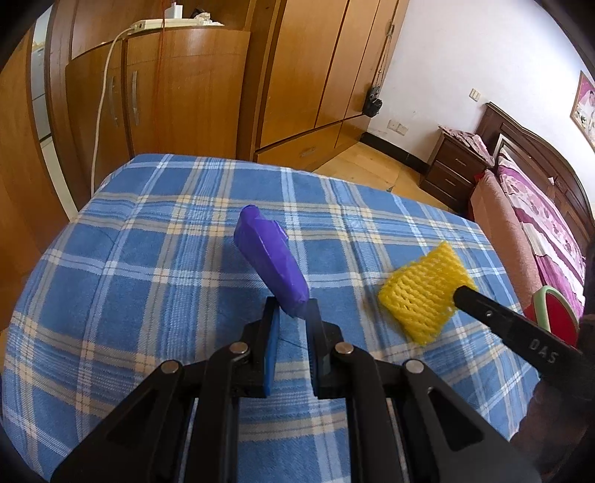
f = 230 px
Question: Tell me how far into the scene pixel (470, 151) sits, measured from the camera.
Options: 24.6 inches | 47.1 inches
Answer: 47.1 inches

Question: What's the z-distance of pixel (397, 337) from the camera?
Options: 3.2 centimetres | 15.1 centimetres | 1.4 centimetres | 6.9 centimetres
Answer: 15.1 centimetres

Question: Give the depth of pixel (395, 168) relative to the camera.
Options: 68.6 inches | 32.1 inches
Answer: 68.6 inches

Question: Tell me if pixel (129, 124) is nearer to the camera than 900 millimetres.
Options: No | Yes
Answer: Yes

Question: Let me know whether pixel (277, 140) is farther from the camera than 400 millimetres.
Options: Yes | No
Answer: Yes

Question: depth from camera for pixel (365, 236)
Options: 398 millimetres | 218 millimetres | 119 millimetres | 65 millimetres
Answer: 218 millimetres

